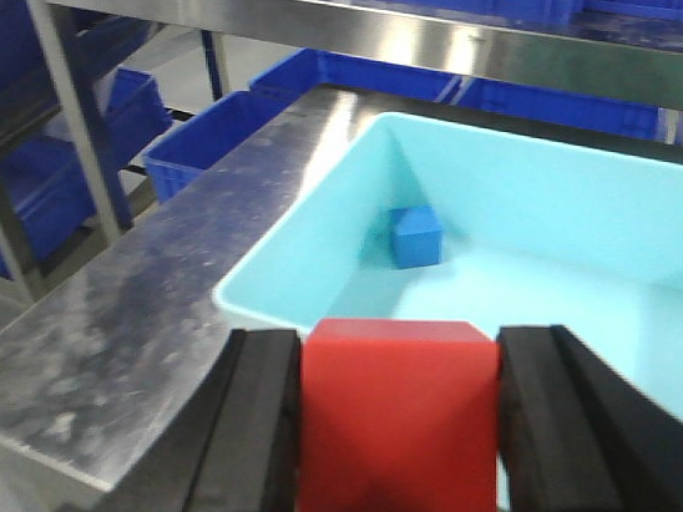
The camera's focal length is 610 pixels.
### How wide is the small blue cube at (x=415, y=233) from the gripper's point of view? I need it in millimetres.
38 mm.

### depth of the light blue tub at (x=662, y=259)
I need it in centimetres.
45.7 cm.

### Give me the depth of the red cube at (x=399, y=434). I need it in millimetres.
106 mm.

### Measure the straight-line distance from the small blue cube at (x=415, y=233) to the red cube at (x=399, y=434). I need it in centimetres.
35.4 cm.

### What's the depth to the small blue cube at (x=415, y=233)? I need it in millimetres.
459 mm.

